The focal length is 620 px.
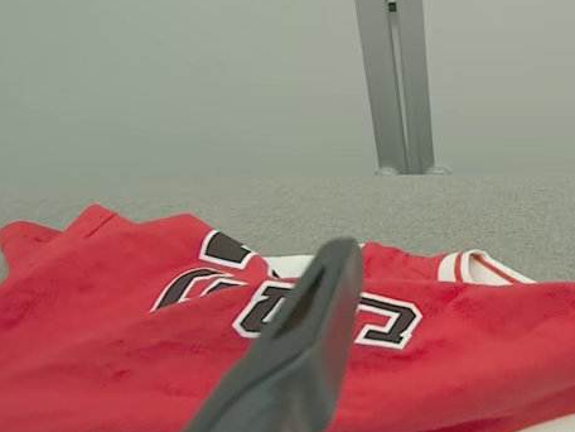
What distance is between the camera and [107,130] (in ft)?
3.047

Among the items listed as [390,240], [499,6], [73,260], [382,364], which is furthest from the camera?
[499,6]

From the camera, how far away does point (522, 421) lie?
0.763 ft

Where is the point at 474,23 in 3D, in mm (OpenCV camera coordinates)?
(211, -223, 689)

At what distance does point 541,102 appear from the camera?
2.307 feet

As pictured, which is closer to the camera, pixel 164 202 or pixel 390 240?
pixel 390 240

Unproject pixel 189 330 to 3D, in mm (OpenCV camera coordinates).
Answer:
(-37, 45, 266)

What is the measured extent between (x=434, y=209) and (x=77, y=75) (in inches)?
24.61

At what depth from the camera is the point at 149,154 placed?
0.928m

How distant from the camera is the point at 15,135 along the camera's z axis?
984 millimetres

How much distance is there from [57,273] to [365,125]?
20.26 inches

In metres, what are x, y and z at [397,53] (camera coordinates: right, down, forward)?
(0.130, -0.195, 0.740)

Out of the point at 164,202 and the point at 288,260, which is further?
the point at 164,202

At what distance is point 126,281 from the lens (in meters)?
0.346

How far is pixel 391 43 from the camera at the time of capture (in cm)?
73.7

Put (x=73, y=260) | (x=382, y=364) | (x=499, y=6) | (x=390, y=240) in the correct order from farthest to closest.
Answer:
1. (x=499, y=6)
2. (x=390, y=240)
3. (x=73, y=260)
4. (x=382, y=364)

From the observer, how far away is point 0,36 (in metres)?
0.911

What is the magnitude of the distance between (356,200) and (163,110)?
0.491m

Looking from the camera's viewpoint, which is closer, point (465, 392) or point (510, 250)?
point (465, 392)

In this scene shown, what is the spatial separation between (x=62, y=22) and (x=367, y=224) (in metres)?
0.610

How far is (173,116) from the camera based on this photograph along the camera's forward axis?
2.900 feet

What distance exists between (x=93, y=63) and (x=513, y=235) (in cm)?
67.0

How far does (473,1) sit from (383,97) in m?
0.162
